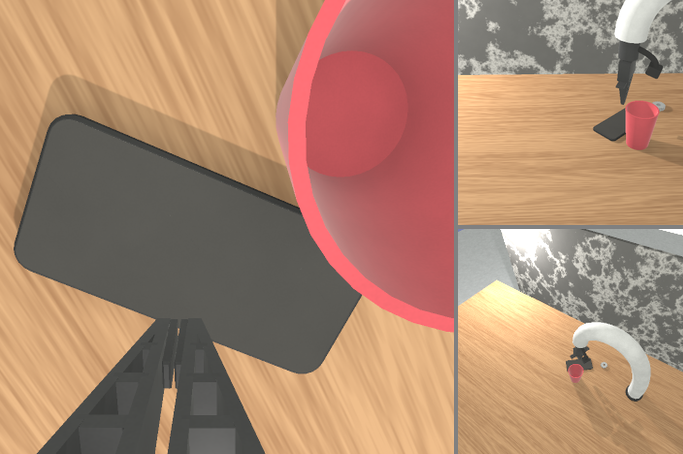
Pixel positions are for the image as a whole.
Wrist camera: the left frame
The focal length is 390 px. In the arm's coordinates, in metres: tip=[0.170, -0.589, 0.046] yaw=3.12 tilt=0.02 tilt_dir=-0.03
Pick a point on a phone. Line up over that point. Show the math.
Phone: pixel (180, 244)
Where the gripper would land: (192, 259)
Offset right in the picture ≈ -0.005 m
Offset up in the picture ≈ 0.007 m
Picture right, in the arm's axes = (cos(yaw), sin(yaw)) = (cos(3.12), sin(3.12)) = (-1.000, 0.022)
Picture up, in the arm's axes = (-sin(yaw), cos(yaw)) = (-0.022, -1.000)
Move = offset right × picture right + offset up × picture up = -0.005 × (-1.000, 0.022) + 0.007 × (-0.022, -1.000) = (0.005, -0.007) m
Target = tip + move = (0.170, -0.589) + (0.005, -0.007) = (0.175, -0.596) m
Length of the move = √(0.005² + (-0.007)²) = 0.009 m
Lined up to begin with (within 0.02 m)? 0.009 < 0.02, so yes
